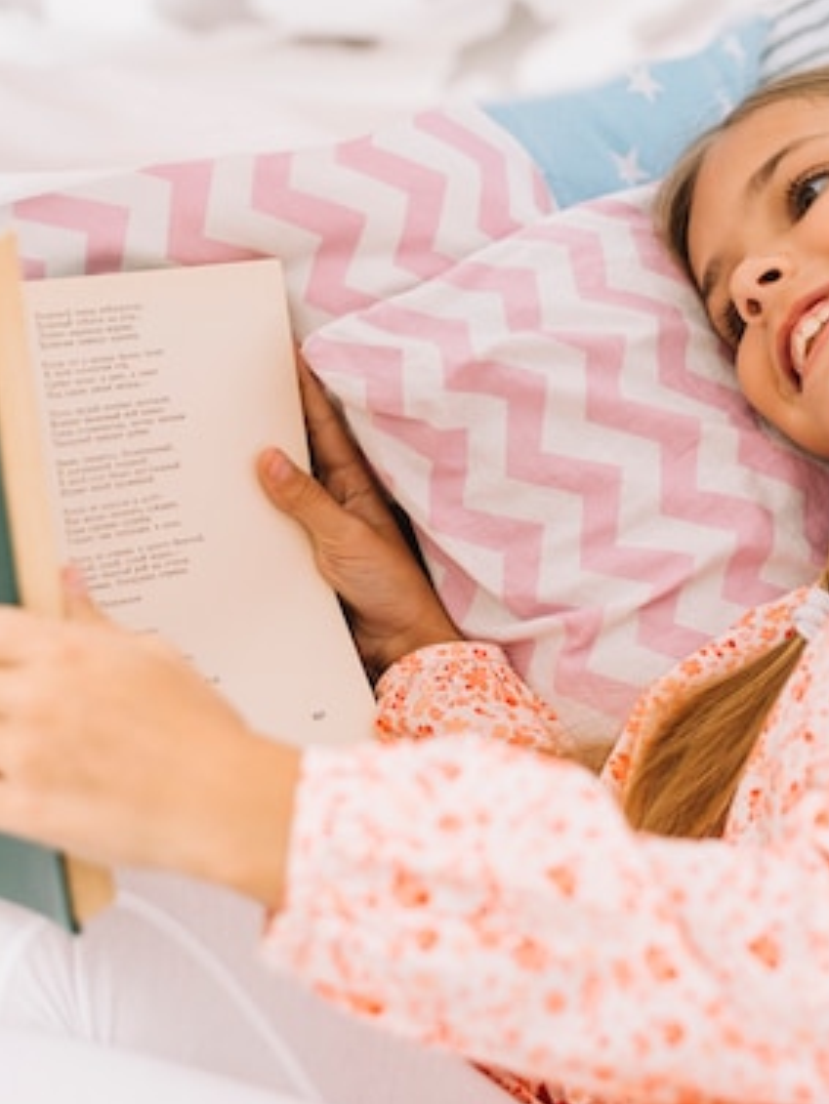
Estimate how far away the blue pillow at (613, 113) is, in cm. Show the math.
Opposite edges: (487, 115), (768, 21)
Real size ≈ 21.2 cm
Apparent size = √((768 - 487)² + (115 - 21)²) = 296 px
Focal length ≈ 1910 px
Depth = focal length × real size / apparent size = 1910 × 21.2 / 296 = 136.8 cm
